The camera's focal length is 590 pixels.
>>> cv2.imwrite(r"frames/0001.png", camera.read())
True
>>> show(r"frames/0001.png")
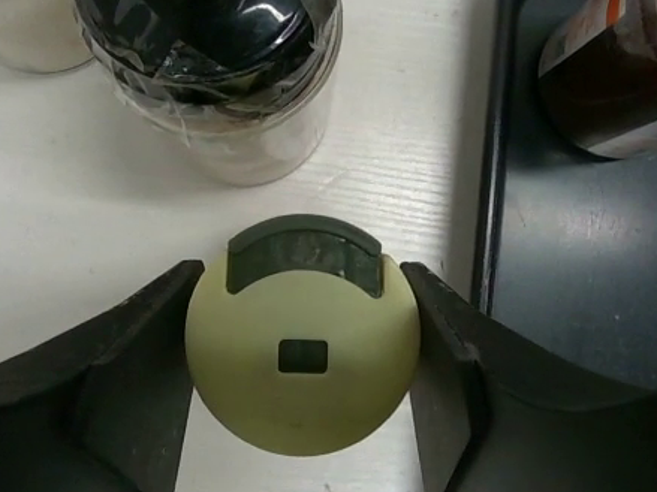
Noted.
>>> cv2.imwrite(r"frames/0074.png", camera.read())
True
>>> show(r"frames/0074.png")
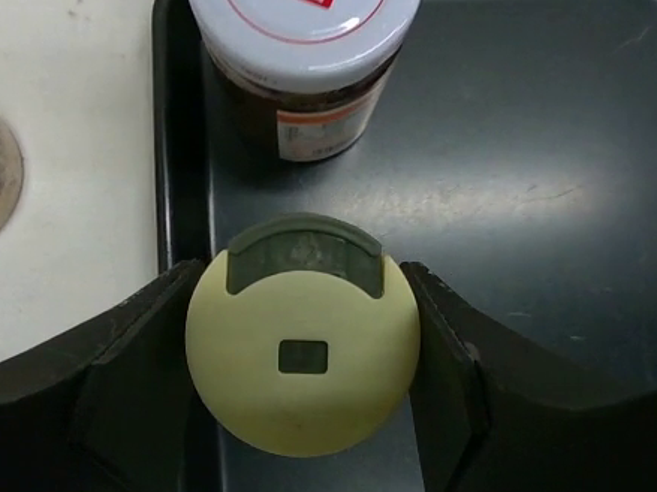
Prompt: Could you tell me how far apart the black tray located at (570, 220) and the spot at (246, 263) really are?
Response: 17.0 cm

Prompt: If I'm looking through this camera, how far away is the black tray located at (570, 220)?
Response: 24.2 cm

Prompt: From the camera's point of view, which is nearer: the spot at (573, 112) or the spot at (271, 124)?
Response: the spot at (271, 124)

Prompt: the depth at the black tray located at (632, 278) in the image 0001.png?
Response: 23.3 cm

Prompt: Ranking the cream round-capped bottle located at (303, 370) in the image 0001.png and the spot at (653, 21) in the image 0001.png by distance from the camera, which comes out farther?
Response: the spot at (653, 21) in the image 0001.png

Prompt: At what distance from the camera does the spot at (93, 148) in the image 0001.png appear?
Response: 21.9 cm

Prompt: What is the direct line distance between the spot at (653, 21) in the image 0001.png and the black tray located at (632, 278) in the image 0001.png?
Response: 11.2 cm

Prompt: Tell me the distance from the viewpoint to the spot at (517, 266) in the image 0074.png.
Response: 23.9 cm

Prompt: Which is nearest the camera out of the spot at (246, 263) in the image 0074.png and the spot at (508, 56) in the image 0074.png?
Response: the spot at (246, 263) in the image 0074.png

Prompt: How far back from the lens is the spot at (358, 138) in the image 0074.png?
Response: 23.2 cm

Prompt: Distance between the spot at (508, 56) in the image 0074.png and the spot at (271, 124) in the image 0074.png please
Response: 12.0 cm

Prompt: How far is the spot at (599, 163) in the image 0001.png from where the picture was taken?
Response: 23.3 cm

